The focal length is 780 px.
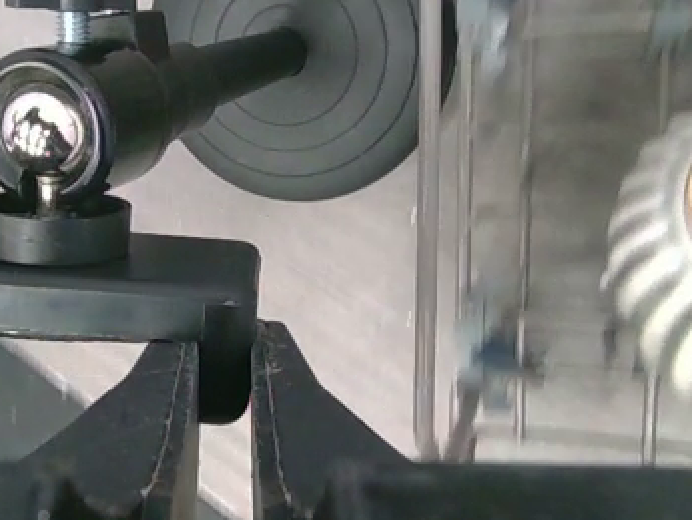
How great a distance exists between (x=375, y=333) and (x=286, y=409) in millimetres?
257

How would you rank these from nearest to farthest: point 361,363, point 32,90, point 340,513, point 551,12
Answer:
point 340,513
point 32,90
point 551,12
point 361,363

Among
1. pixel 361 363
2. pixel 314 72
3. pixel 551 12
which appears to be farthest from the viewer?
pixel 361 363

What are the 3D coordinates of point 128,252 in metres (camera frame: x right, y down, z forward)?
(-0.038, -0.001, 0.134)

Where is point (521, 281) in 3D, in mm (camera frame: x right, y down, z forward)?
(71, 9, 334)

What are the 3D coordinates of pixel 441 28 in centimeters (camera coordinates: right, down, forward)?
(3.3, -8.1, 27.8)

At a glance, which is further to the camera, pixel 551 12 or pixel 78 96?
pixel 551 12

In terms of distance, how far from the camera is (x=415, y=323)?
0.346 metres

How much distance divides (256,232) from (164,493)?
289mm

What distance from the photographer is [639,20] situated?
31.1 cm

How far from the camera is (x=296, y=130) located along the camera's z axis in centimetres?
28.4

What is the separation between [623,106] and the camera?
31.6 centimetres

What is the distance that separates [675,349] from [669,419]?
13.7 centimetres

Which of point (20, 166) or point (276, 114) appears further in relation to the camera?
point (276, 114)

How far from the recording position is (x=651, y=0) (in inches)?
11.17

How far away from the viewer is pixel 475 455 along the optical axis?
0.349m

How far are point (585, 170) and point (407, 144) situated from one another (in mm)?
81

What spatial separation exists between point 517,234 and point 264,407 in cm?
25.0

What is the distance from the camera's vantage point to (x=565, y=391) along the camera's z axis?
0.336 m

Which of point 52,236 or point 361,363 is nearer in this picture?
point 52,236

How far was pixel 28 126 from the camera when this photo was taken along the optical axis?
0.383 ft

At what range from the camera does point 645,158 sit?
0.228 meters

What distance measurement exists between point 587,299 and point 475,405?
3.74 inches
